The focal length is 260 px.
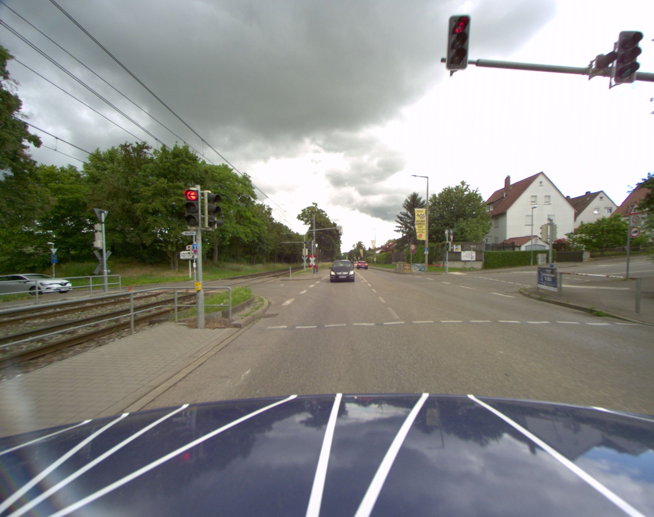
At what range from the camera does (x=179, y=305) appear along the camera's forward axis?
1120 centimetres

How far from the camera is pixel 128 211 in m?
29.0

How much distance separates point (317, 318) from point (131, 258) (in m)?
33.6

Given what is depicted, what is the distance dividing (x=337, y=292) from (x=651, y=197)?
12.6 m

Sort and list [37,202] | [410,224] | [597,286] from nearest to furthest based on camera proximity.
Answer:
[597,286]
[37,202]
[410,224]

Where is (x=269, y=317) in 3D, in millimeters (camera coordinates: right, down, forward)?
(-1809, 1889, 8177)

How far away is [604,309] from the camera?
285 inches

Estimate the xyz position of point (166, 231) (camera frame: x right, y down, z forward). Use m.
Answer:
(-18.38, -3.10, 30.55)

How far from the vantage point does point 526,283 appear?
47.3ft

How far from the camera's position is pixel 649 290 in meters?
10.1

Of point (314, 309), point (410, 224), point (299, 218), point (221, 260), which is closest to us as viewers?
point (314, 309)

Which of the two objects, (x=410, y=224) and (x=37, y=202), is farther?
(x=410, y=224)

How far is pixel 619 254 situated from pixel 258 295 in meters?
36.6

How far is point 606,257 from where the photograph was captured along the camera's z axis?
25222 mm

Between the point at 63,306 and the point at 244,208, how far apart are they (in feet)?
117

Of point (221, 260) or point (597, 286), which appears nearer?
point (597, 286)

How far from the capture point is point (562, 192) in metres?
34.2

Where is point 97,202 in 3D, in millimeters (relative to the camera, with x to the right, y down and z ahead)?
(-23538, -5755, 27869)

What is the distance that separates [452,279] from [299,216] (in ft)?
143

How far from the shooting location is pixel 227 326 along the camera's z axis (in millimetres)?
6324

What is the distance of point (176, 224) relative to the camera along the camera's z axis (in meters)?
27.9

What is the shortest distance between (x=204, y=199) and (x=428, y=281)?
15860mm

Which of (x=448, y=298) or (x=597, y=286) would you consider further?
(x=597, y=286)
